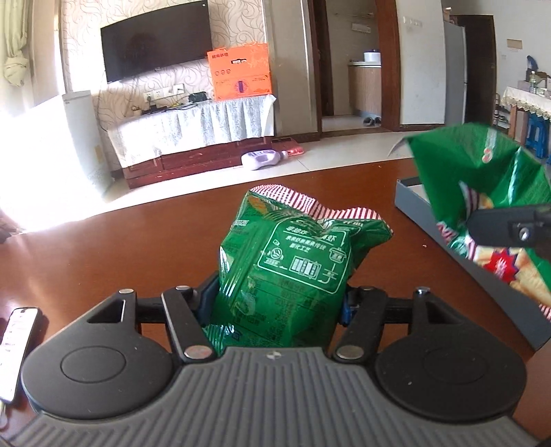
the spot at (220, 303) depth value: 0.10 m
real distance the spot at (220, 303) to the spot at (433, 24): 3.40 m
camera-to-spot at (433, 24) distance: 1.88 m
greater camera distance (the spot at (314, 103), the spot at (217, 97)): the spot at (314, 103)
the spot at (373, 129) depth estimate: 2.55 m
